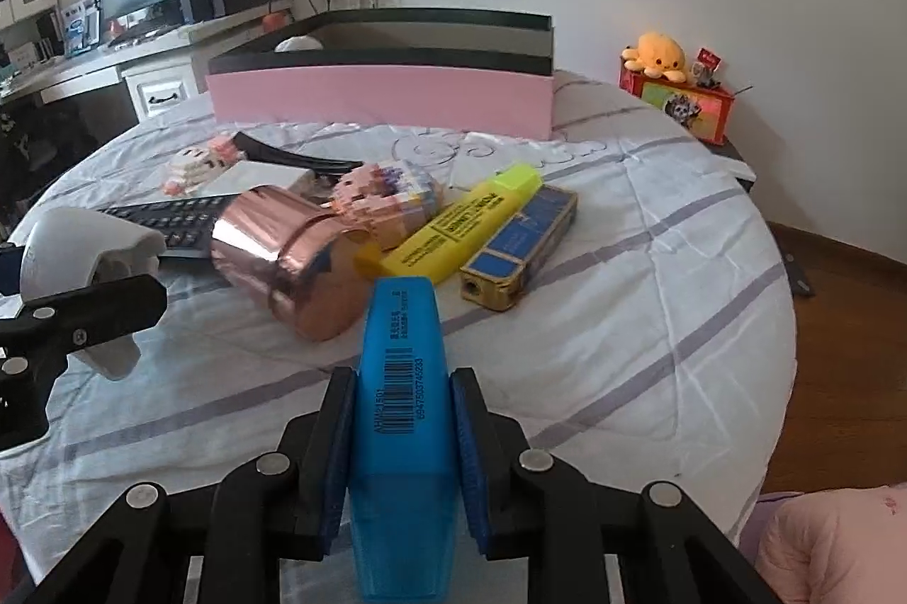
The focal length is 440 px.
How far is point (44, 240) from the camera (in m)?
0.115
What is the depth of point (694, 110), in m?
0.961
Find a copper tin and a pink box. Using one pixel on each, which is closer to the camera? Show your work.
Copper tin: pixel (295, 255), depth ≈ 13.9 cm
Pink box: pixel (500, 102), depth ≈ 27.3 cm
Depths: 13.9 < 27.3
Answer: copper tin
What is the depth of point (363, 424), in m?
0.098
